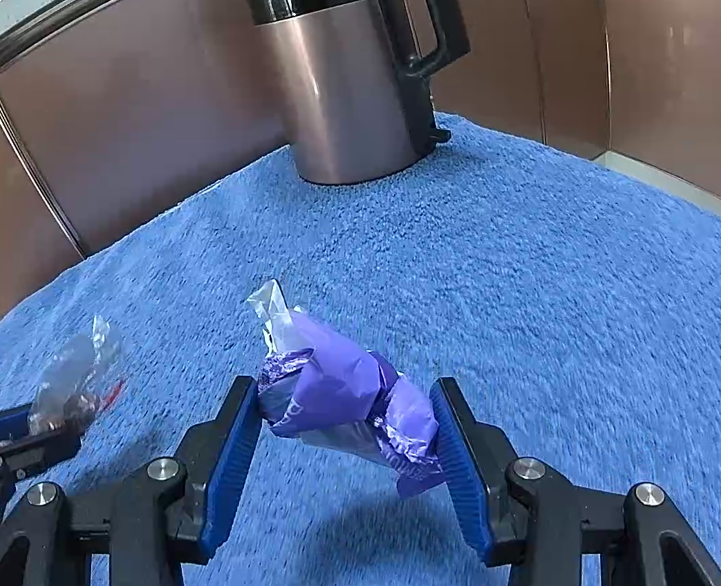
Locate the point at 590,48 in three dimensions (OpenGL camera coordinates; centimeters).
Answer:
(54.9, 56.7, -77.3)

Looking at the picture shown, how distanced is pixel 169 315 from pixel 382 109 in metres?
0.246

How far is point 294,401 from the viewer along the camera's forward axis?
10.6cm

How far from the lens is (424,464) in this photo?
11.6 cm

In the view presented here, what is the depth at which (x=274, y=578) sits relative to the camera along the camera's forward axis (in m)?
0.149

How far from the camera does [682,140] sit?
2.490 feet

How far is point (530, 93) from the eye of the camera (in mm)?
748

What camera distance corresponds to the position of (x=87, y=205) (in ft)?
1.475

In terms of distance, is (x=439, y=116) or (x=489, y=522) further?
(x=439, y=116)

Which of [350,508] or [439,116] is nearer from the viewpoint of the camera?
[350,508]

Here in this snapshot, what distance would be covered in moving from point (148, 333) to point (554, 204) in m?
0.318

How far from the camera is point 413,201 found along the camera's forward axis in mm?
331

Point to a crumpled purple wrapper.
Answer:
(344, 407)

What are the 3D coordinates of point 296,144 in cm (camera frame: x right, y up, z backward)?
(-6.2, 14.5, -39.6)

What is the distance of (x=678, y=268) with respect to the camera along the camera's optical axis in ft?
0.685

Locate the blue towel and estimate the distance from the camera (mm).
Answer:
(559, 317), 213 mm

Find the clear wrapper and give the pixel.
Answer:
[75,379]

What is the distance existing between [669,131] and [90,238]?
119.6 cm

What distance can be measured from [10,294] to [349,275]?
491 mm

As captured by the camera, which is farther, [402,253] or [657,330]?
[402,253]
